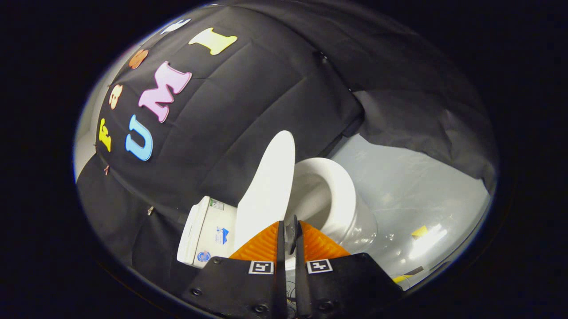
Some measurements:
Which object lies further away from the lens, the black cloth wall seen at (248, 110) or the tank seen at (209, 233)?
black cloth wall

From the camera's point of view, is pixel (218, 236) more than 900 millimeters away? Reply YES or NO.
NO.

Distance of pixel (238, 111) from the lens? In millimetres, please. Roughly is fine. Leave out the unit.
706

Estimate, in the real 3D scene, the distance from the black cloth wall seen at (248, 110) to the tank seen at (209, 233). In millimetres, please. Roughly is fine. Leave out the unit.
711

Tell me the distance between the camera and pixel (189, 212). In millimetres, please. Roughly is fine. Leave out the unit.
1033

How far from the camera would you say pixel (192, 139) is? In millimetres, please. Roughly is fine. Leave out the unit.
723

